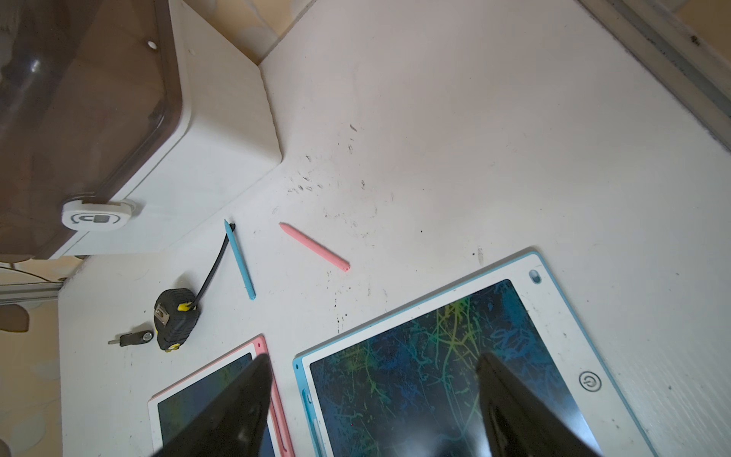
> Can you tell how far the spot at pixel (473,101) is from the camera?
[A] 0.58m
[B] 0.16m
[C] 0.24m
[D] 0.38m
C
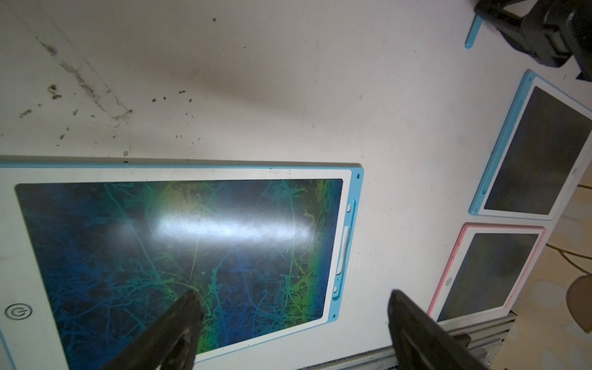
> Can you tell how far the spot at pixel (250,256) is from the camera?
[A] 0.19m
[B] 0.10m
[C] 0.05m
A
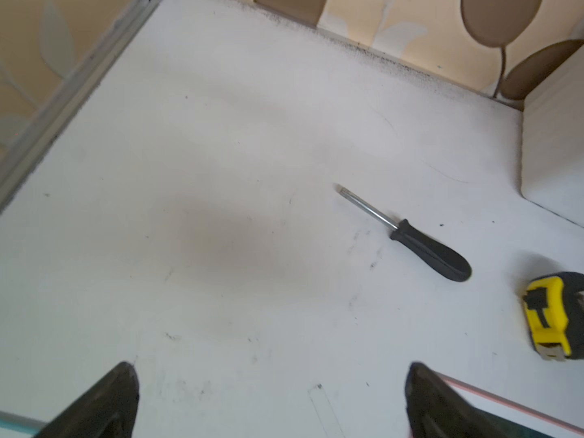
> Can you tell how far the spot at pixel (76,250) is from the camera?
[A] 0.45m
[B] 0.21m
B
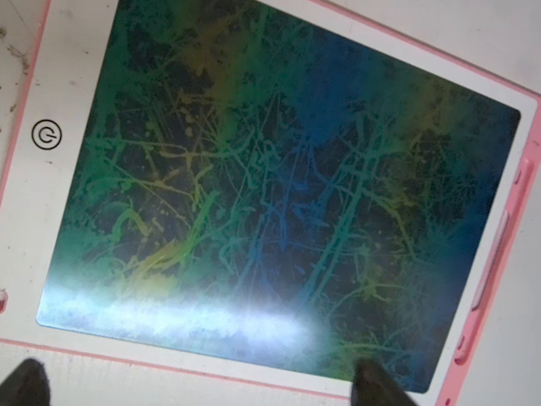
> Can you tell how far the spot at pixel (184,115) is from the camera?
[A] 1.69m
[B] 0.81m
[C] 0.39m
[D] 0.19m
D
